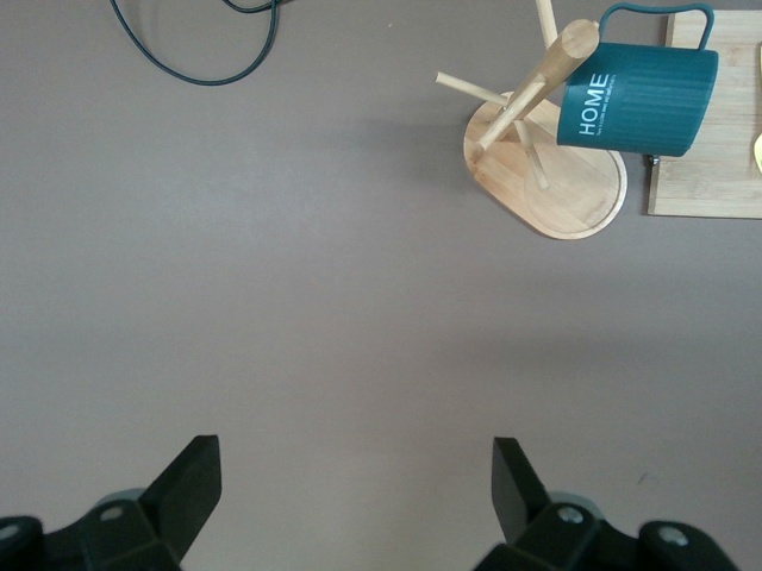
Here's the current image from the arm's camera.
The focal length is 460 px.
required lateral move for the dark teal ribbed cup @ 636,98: right
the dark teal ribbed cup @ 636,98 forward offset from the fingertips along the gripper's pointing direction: 19.0 centimeters
